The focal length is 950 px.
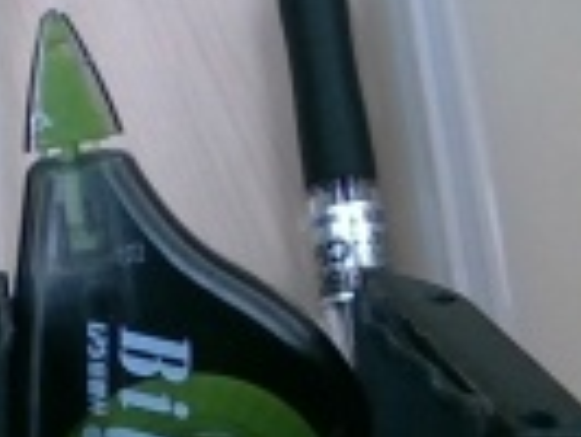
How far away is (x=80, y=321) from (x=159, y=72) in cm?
8.7

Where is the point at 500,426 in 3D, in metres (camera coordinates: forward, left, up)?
(0.076, -0.016, -0.016)

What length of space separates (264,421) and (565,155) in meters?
0.098

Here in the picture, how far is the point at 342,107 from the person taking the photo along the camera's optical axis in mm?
160

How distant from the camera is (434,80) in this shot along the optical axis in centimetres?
17.3

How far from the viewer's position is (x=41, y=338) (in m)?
0.090

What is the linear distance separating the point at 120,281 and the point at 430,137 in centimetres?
9.1

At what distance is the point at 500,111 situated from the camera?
173 millimetres

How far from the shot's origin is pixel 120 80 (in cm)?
16.8

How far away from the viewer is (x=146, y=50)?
17.0 centimetres

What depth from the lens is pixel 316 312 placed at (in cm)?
16.1

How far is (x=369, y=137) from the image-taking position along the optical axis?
162mm

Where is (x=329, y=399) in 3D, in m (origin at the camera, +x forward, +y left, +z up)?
(0.094, -0.003, -0.018)

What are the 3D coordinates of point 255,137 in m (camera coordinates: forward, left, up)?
(0.168, 0.007, 0.014)

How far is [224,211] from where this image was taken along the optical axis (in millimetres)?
164

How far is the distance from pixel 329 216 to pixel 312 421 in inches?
2.60
